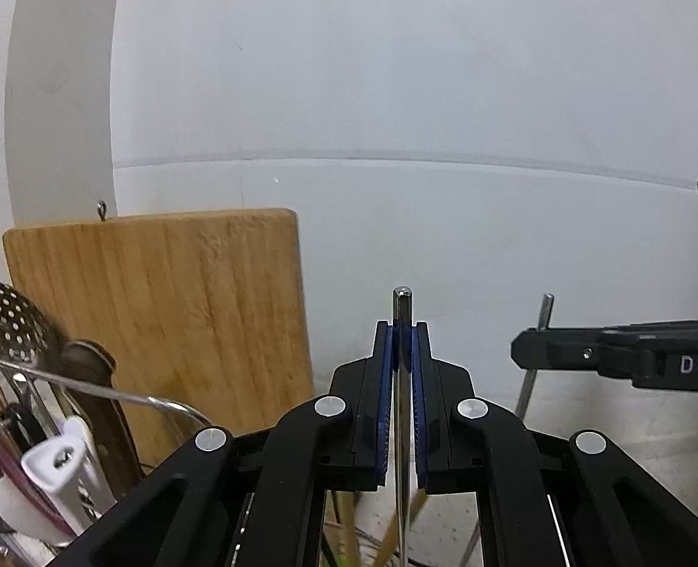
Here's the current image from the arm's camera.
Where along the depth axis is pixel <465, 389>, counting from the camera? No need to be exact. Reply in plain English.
That's 9 cm.
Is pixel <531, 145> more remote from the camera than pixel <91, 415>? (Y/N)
Y
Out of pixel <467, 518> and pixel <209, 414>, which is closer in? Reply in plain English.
Pretty sure it's pixel <209, 414>.
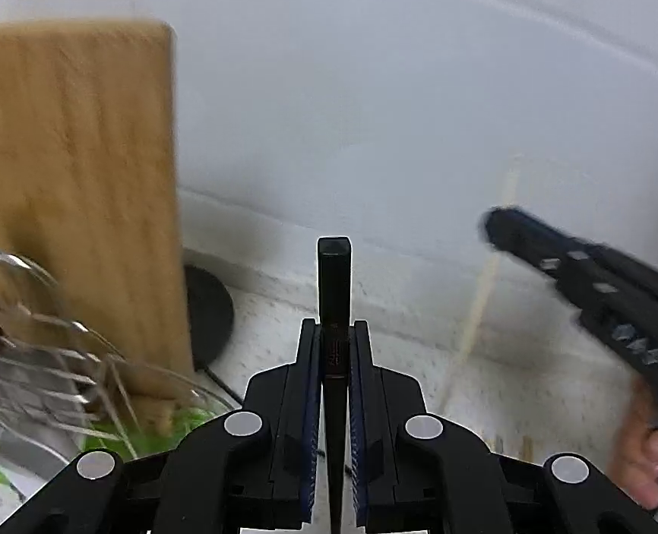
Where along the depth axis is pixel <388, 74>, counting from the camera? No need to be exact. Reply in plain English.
That's 39 cm.
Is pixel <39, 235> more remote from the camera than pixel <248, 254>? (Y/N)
N
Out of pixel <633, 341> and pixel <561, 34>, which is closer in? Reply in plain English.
Pretty sure it's pixel <633, 341>.
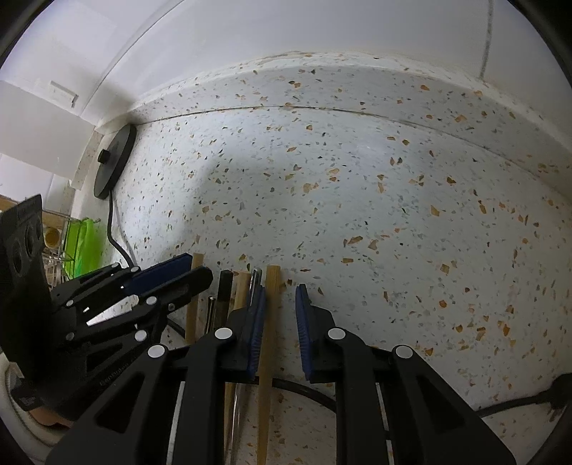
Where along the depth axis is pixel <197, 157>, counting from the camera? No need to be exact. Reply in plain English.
That's 20 cm.
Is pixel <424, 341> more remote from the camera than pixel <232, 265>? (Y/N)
N
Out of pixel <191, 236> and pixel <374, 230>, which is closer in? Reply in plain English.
Pretty sure it's pixel <374, 230>.
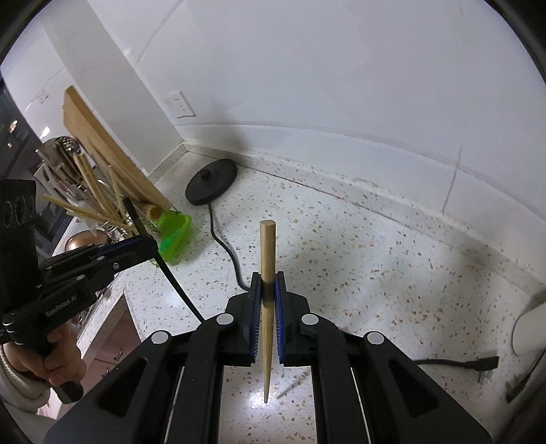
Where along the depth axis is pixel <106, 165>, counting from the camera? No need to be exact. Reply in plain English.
That's 36 cm.
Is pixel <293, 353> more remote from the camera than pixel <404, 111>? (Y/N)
N
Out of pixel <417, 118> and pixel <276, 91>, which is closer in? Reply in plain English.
Pretty sure it's pixel <417, 118>.
